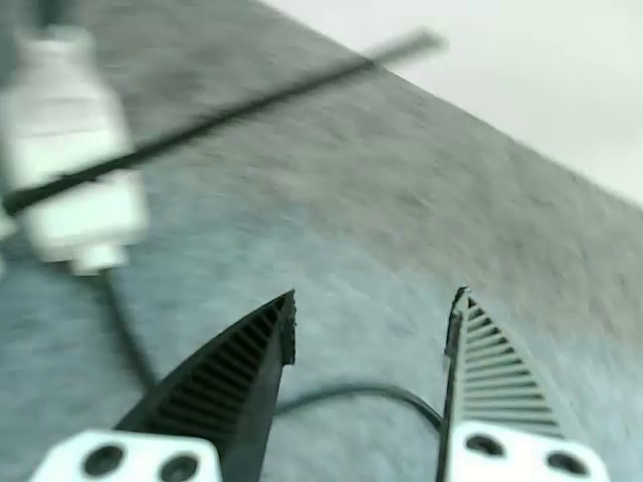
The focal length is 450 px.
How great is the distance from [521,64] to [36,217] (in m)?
0.205

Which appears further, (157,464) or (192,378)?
(192,378)

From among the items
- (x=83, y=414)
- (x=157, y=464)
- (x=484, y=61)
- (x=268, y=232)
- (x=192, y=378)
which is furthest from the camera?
(x=484, y=61)

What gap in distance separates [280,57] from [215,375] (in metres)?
0.160

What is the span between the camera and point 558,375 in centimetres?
21.6

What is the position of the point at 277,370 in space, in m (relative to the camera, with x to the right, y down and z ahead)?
(-0.010, 0.031, 0.109)

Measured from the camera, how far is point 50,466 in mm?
68

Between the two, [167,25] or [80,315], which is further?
[167,25]

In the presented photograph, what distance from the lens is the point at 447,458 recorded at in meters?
0.071

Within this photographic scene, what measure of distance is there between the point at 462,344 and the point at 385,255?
9.9cm

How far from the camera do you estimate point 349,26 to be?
0.211 metres

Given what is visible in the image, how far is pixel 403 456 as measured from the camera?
0.169 metres

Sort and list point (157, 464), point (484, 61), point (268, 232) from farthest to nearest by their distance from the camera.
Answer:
point (484, 61), point (268, 232), point (157, 464)

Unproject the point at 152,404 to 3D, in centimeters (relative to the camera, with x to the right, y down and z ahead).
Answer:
(-3.1, 3.0, 8.3)

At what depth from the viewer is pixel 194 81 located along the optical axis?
18.5 cm

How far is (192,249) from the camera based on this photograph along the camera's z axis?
161mm

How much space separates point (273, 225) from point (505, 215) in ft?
0.430

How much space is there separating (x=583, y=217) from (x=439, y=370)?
0.148m

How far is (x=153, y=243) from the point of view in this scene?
6.15 inches

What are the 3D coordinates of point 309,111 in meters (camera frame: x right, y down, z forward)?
(-0.005, -0.058, 0.206)

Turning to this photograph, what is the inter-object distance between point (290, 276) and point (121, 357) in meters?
0.065

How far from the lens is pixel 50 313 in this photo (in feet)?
0.447

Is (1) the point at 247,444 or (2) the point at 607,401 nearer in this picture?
(1) the point at 247,444
